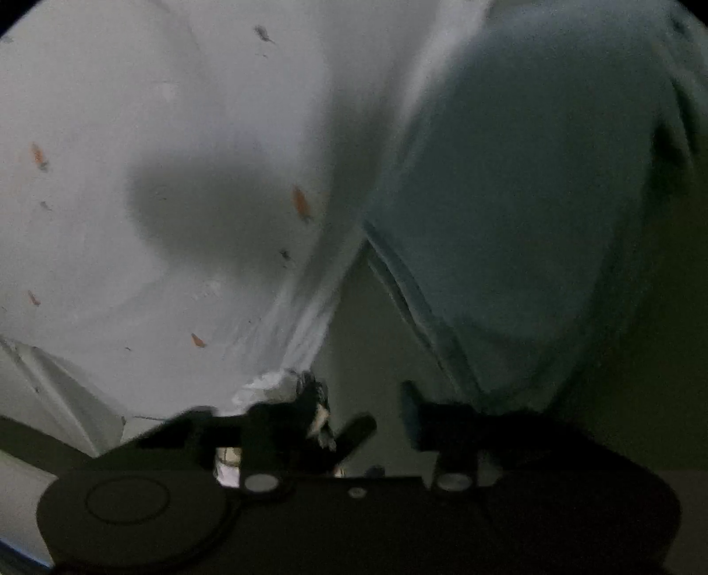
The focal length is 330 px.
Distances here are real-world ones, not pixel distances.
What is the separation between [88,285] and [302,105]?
1.843 ft

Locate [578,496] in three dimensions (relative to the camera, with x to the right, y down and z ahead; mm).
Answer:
(41, 36, 45)

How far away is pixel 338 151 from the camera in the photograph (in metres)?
0.453

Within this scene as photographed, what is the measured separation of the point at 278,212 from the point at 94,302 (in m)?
0.476

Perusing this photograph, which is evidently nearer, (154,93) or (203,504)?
(203,504)

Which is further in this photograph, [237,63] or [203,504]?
[237,63]

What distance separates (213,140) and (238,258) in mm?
213

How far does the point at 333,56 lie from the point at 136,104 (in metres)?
0.303

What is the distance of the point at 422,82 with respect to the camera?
39.2cm

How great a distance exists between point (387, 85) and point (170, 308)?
22.25 inches

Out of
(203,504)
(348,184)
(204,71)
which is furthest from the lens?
(348,184)

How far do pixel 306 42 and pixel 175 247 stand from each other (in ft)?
1.299

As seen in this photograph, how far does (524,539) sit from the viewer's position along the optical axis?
0.038 metres

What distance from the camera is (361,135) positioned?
441mm

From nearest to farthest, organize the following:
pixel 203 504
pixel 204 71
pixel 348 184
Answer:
pixel 203 504 → pixel 204 71 → pixel 348 184

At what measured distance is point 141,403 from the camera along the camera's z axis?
787 mm

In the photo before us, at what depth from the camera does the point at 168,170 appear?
1.382 feet

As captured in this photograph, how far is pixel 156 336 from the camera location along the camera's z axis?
63.4 centimetres

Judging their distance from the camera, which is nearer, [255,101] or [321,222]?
[255,101]

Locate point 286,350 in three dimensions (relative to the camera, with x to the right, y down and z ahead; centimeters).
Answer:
(-16.5, 9.4, 71.4)

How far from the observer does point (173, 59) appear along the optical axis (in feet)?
1.017

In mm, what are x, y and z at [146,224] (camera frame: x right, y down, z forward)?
(-369, -144, 468)

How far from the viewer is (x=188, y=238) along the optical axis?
50.0 cm
